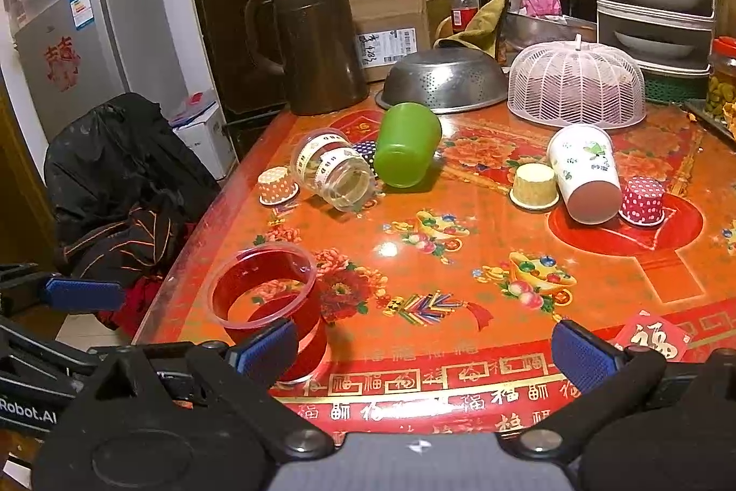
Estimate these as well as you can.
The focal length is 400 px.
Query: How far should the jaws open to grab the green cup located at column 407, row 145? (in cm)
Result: About 6.5 centimeters across.
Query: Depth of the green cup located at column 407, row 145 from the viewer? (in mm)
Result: I'd say 403 millimeters.
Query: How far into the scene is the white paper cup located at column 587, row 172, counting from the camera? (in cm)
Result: That's 32.1 centimeters.
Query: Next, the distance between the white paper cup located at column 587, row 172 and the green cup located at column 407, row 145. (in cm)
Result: They're about 18.1 centimeters apart.
